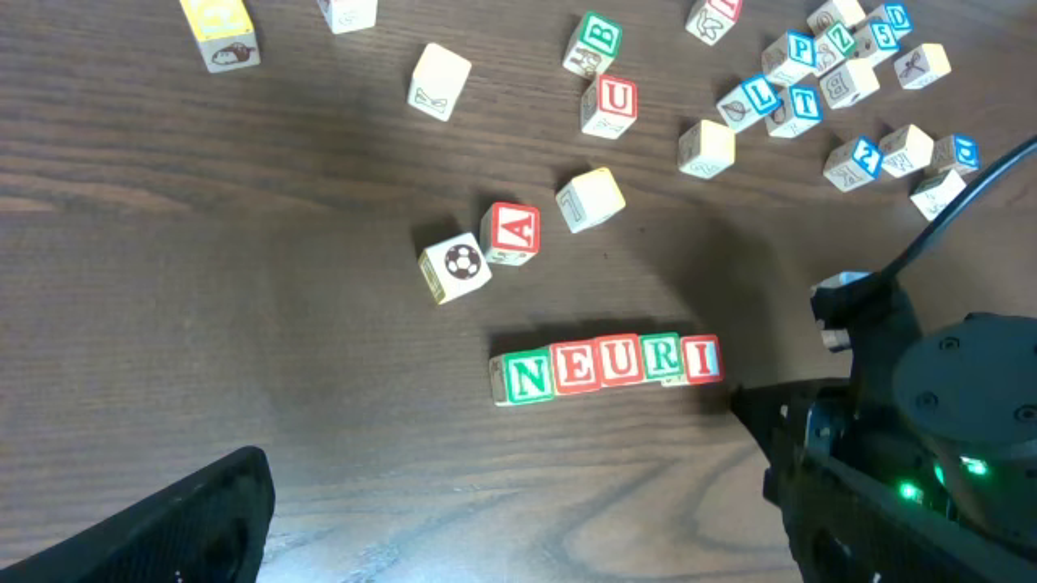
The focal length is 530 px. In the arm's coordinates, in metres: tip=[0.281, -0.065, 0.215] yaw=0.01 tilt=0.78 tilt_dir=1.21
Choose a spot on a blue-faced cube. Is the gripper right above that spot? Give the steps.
Blue-faced cube: pixel (751, 102)
Where the gripper would land: (388, 446)
Error right in the picture ≈ 0.256 m
Error up in the picture ≈ 0.259 m
Picture right, in the arm's axes = (cos(yaw), sin(yaw)) = (cos(0.01), sin(0.01)) = (1.000, 0.010)
Picture up, in the arm's axes = (-sin(yaw), cos(yaw)) = (-0.010, 1.000)
Move = error right · picture right + error up · picture up = 0.256 · (1.000, 0.010) + 0.259 · (-0.010, 1.000) = (0.253, 0.262) m
New position = tip + move = (0.281, -0.065) + (0.253, 0.262) = (0.534, 0.197) m
Distance to move = √(0.253² + 0.262²) = 0.364 m
Lined up (within 0.02 m)? 0.364 ≥ 0.02, so no
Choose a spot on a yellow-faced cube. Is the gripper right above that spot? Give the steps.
Yellow-faced cube: pixel (707, 140)
Where the gripper would land: (388, 446)
Error right in the picture ≈ 0.209 m
Error up in the picture ≈ 0.216 m
Picture right, in the arm's axes = (cos(yaw), sin(yaw)) = (cos(0.01), sin(0.01)) = (1.000, 0.010)
Picture up, in the arm's axes = (-sin(yaw), cos(yaw)) = (-0.010, 1.000)
Move = error right · picture right + error up · picture up = 0.209 · (1.000, 0.010) + 0.216 · (-0.010, 1.000) = (0.207, 0.218) m
New position = tip + move = (0.281, -0.065) + (0.207, 0.218) = (0.488, 0.153) m
Distance to move = √(0.207² + 0.218²) = 0.301 m
Lined up (within 0.02 m)? 0.301 ≥ 0.02, so no
